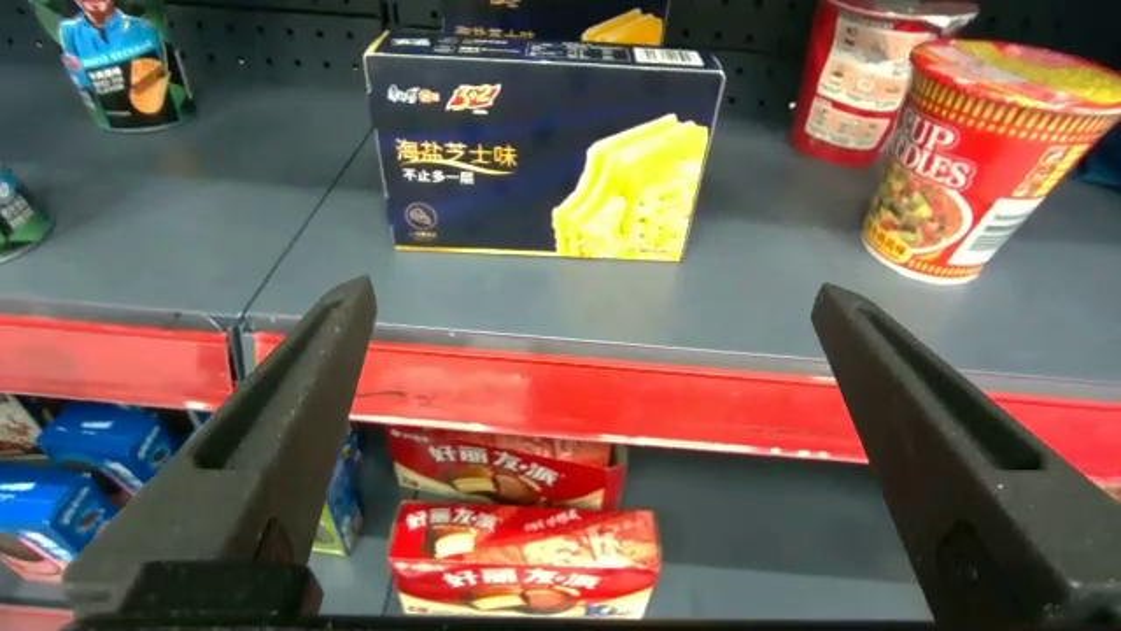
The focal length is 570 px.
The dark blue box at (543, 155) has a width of 10 centimetres.
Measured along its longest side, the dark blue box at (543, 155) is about 16 centimetres.
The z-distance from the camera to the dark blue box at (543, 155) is 27 centimetres.
